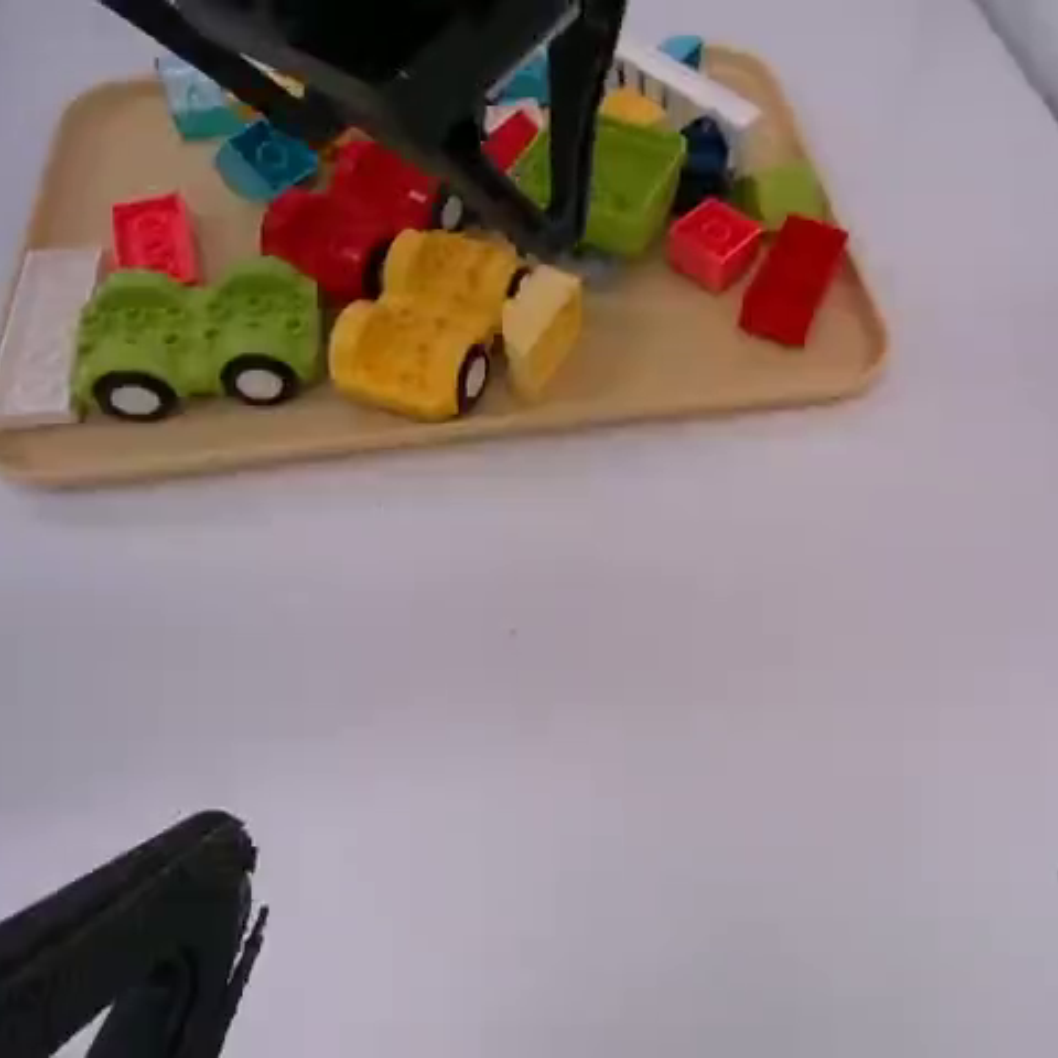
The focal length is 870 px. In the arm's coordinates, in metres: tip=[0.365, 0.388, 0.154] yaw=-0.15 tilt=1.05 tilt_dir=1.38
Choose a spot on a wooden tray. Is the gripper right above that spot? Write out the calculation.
Wooden tray: at (679, 393)
Where the gripper would land: (625, 1018)
Offset right in the image ≈ 0.019 m
Offset up in the image ≈ 0.237 m
Image right, in the arm's axes = (cos(yaw), sin(yaw)) = (cos(-0.15), sin(-0.15)) = (0.989, -0.149)
Image up, in the arm's axes = (-sin(yaw), cos(yaw)) = (0.149, 0.989)
Move = offset right × image right + offset up × image up = 0.019 × (0.989, -0.149) + 0.237 × (0.149, 0.989) = (0.054, 0.232) m
Goal = tip + move = (0.365, 0.388) + (0.054, 0.232) = (0.419, 0.620) m
Distance to move = √(0.054² + 0.232²) = 0.238 m
Lined up (within 0.02 m)? 0.238 ≥ 0.02, so no
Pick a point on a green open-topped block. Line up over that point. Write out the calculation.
Green open-topped block: at (629, 184)
Where the gripper would land: (625, 1018)
Offset right in the image ≈ -0.006 m
Offset up in the image ≈ 0.332 m
Image right, in the arm's axes = (cos(yaw), sin(yaw)) = (cos(-0.15), sin(-0.15)) = (0.989, -0.149)
Image up, in the arm's axes = (-sin(yaw), cos(yaw)) = (0.149, 0.989)
Move = offset right × image right + offset up × image up = -0.006 × (0.989, -0.149) + 0.332 × (0.149, 0.989) = (0.044, 0.329) m
Goal = tip + move = (0.365, 0.388) + (0.044, 0.329) = (0.409, 0.717) m
Distance to move = √(0.044² + 0.329²) = 0.332 m
Lined up before the move (within 0.02 m)? 0.332 ≥ 0.02, so no
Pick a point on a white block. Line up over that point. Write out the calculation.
White block: at (45, 329)
Where the gripper would land: (625, 1018)
Offset right in the image ≈ -0.250 m
Offset up in the image ≈ 0.251 m
Image right, in the arm's axes = (cos(yaw), sin(yaw)) = (cos(-0.15), sin(-0.15)) = (0.989, -0.149)
Image up, in the arm's axes = (-sin(yaw), cos(yaw)) = (0.149, 0.989)
Move = offset right × image right + offset up × image up = -0.250 × (0.989, -0.149) + 0.251 × (0.149, 0.989) = (-0.210, 0.285) m
Goal = tip + move = (0.365, 0.388) + (-0.210, 0.285) = (0.155, 0.673) m
Distance to move = √((-0.210)² + 0.285²) = 0.354 m
Lined up before the move (within 0.02 m)? 0.354 ≥ 0.02, so no
